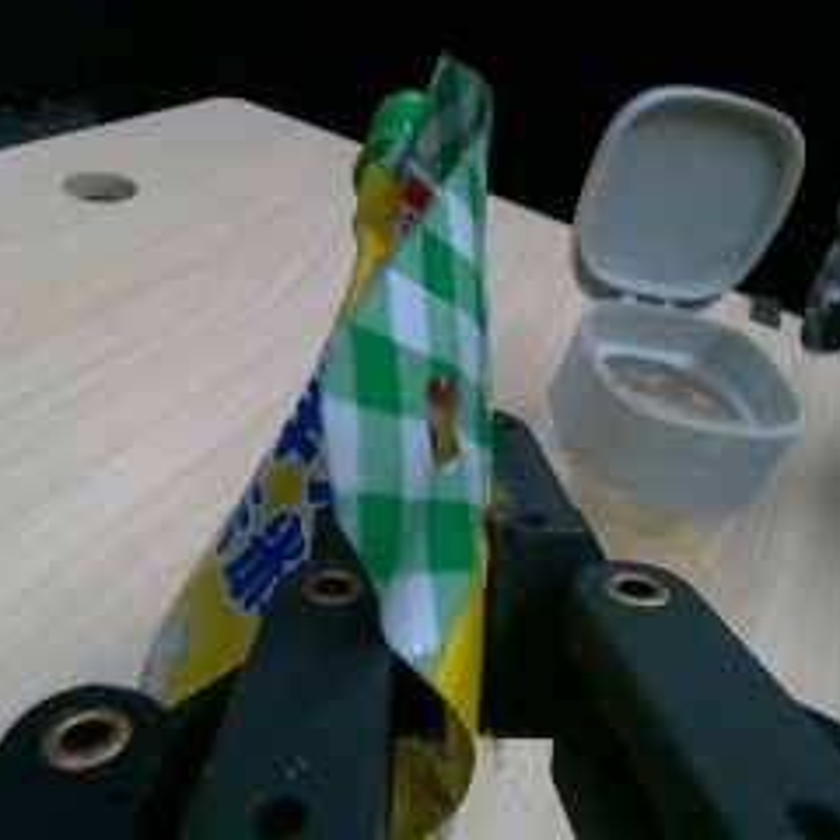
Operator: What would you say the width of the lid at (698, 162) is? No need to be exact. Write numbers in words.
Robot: Eight centimetres
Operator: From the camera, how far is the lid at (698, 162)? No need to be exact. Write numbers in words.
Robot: Twenty-seven centimetres
